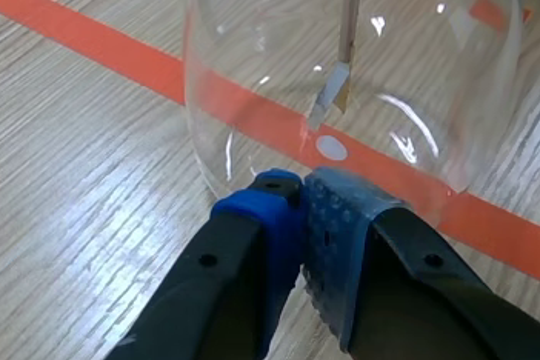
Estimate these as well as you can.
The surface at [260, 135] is 45 mm above the table.
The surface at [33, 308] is 0 mm above the table.
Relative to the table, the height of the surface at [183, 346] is 83 mm.
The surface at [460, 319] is 80 mm above the table.
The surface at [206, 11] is 71 mm above the table.
